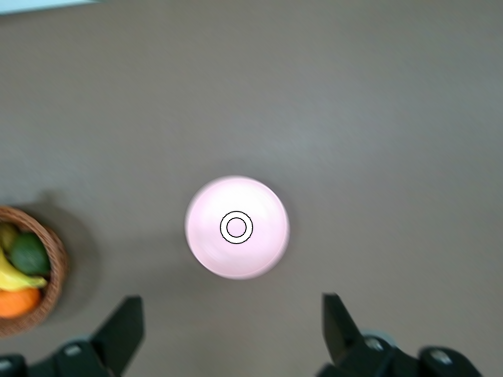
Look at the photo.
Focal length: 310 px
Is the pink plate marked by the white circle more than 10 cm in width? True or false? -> true
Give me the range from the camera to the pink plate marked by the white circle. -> That's 60.4 cm.
